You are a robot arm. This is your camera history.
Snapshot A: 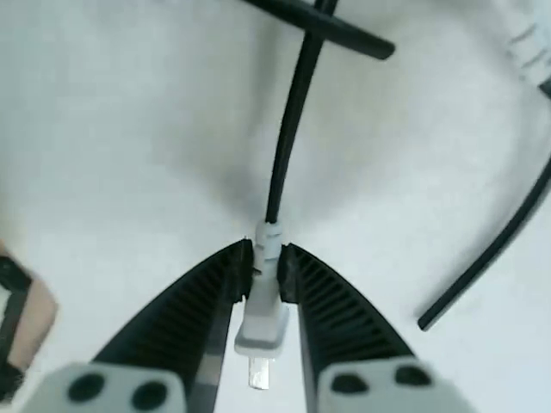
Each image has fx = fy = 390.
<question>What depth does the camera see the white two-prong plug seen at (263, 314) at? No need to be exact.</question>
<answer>0.13m</answer>
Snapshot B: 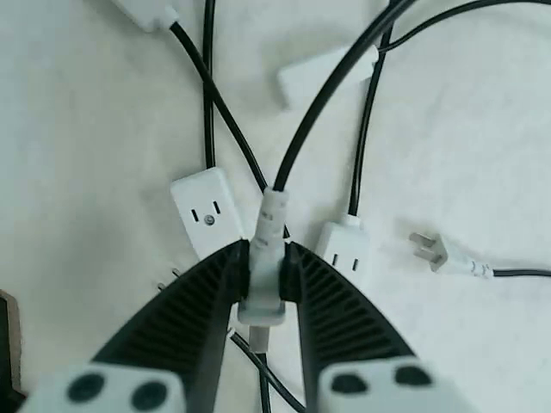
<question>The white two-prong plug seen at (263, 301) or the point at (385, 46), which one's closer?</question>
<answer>the white two-prong plug seen at (263, 301)</answer>
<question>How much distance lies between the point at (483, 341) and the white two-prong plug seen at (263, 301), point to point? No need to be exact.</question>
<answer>0.19m</answer>
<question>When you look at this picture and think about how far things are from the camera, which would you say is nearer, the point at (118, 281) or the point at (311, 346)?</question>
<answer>the point at (311, 346)</answer>
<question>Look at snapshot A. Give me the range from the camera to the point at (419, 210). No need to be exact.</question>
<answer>0.13m</answer>
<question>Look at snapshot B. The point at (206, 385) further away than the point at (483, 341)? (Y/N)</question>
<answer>N</answer>
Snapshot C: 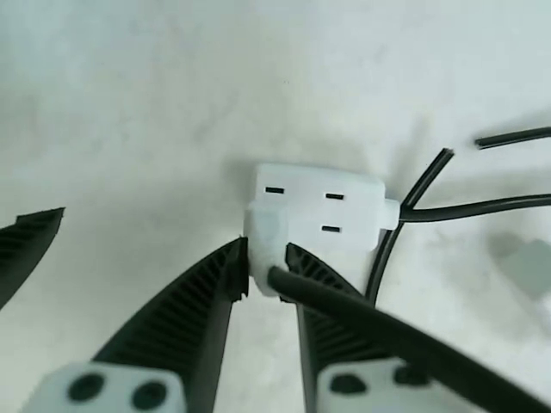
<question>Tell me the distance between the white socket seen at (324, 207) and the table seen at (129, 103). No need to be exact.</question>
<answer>0.08m</answer>
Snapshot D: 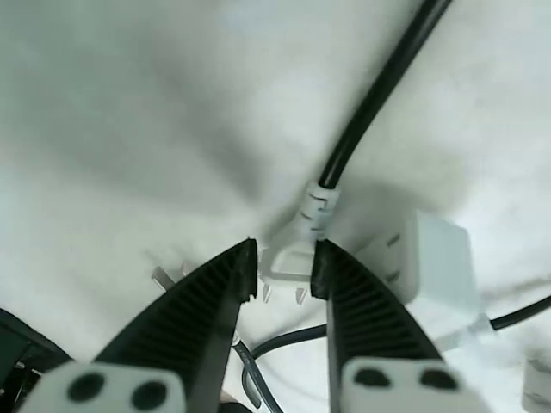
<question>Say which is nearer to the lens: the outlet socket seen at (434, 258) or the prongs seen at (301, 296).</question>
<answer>the outlet socket</answer>
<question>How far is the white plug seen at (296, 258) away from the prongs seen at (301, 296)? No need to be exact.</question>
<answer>0.03m</answer>
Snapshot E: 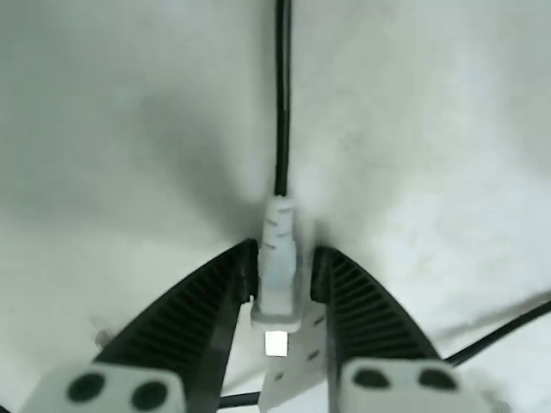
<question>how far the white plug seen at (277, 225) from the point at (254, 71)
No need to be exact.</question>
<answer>0.04m</answer>
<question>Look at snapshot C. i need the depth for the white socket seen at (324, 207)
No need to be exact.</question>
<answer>0.15m</answer>
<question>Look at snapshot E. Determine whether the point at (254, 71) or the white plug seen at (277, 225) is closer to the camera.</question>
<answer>the point at (254, 71)</answer>
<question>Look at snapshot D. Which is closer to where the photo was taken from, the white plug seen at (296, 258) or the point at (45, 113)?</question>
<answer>the point at (45, 113)</answer>
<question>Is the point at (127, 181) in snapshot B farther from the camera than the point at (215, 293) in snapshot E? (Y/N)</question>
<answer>Y</answer>
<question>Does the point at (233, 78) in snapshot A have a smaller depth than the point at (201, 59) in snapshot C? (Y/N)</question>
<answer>Y</answer>
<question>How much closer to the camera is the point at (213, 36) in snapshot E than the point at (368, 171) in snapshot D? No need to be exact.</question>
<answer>0.02m</answer>
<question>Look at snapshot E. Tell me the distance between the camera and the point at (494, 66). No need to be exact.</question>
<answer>0.09m</answer>
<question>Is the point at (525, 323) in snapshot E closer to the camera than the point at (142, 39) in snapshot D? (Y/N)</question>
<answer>N</answer>
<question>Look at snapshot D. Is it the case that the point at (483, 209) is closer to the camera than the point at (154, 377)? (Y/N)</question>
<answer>N</answer>
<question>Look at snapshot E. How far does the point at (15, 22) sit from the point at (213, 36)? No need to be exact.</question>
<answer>0.05m</answer>
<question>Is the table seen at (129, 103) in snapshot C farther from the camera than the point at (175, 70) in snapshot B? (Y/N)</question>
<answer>N</answer>
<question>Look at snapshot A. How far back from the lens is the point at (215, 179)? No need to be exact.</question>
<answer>0.13m</answer>
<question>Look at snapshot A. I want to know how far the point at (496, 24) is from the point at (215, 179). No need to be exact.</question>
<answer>0.09m</answer>
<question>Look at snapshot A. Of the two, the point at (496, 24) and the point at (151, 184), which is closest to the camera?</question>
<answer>the point at (496, 24)</answer>
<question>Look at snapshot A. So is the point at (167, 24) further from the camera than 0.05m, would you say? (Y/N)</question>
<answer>Y</answer>
